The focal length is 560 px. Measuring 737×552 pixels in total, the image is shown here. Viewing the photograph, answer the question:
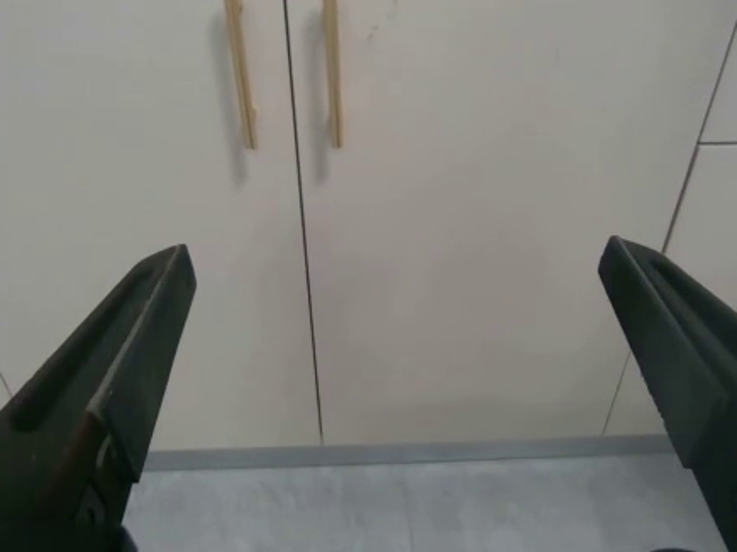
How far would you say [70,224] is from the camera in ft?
1.863

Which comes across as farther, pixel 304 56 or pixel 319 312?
pixel 319 312

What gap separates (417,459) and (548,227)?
442 millimetres

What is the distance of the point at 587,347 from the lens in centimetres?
68.9

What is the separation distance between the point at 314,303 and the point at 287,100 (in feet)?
0.759

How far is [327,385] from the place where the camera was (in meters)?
0.707

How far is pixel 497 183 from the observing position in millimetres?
563

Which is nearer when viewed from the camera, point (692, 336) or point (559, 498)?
point (692, 336)

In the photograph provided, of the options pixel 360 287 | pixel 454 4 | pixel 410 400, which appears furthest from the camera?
pixel 410 400

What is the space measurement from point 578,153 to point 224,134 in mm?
344

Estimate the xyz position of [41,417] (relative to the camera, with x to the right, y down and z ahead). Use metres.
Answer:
(-0.048, 0.021, 0.078)

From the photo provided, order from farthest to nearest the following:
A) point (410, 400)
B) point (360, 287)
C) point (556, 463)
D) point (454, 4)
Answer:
point (556, 463), point (410, 400), point (360, 287), point (454, 4)

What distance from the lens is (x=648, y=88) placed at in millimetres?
518

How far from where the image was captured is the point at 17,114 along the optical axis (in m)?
0.506

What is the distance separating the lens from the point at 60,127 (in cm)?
51.3

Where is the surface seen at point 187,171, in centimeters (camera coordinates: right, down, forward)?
(-18.0, -10.2, 54.1)

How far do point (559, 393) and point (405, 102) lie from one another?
1.452 feet

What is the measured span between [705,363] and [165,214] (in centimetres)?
54.7

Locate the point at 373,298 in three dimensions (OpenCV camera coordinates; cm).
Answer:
(0.3, 2.7, 63.5)

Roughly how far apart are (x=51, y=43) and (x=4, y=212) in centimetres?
18.9

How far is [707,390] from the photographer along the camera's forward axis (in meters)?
0.090

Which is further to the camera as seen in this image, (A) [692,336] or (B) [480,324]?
(B) [480,324]

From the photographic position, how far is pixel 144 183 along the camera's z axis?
54.6 cm
